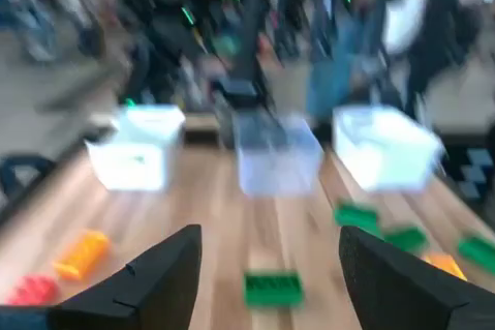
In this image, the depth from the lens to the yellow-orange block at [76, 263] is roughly 40 cm.
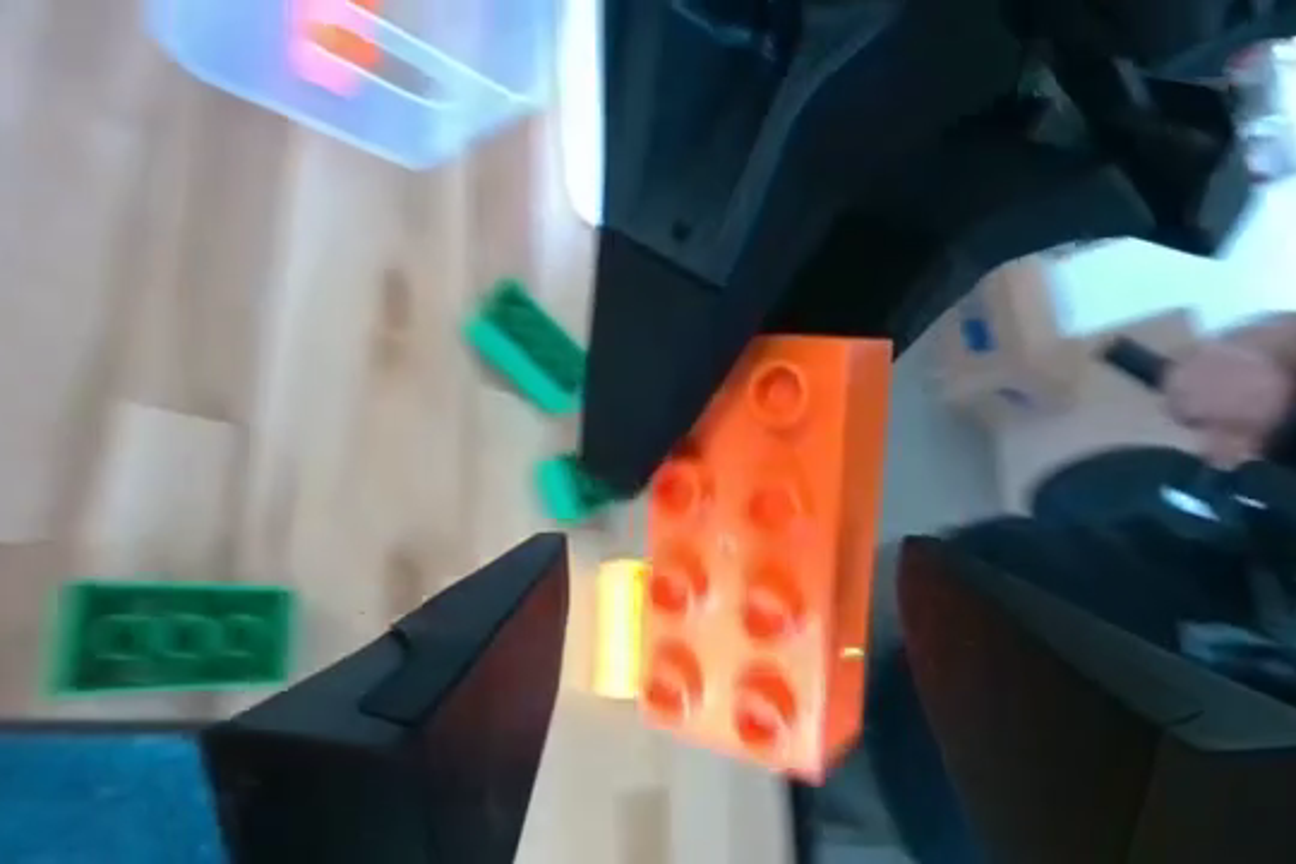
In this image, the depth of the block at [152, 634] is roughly 23 cm.
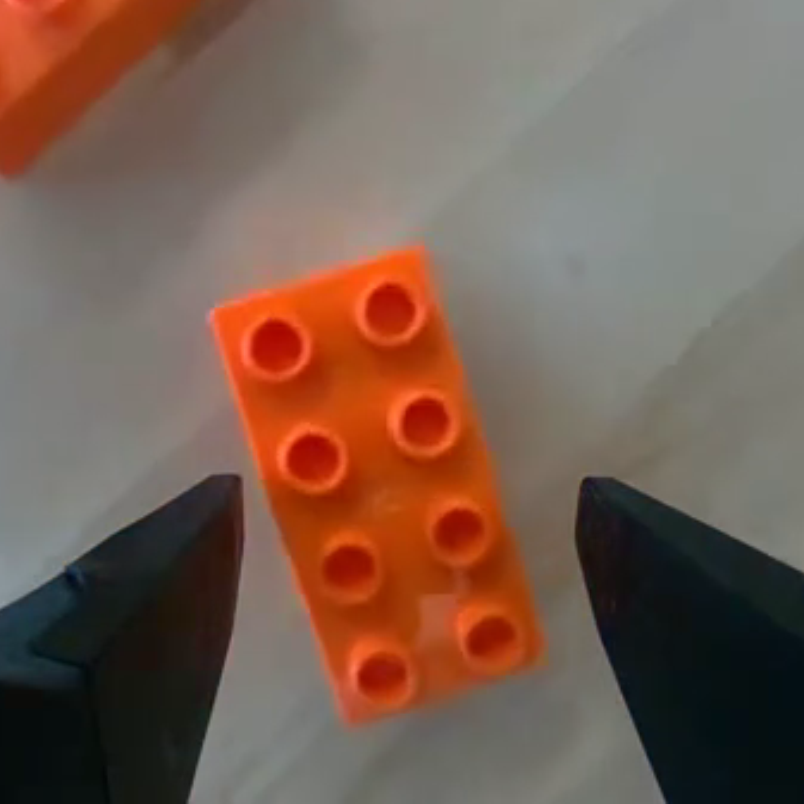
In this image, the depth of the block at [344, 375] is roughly 11 cm.
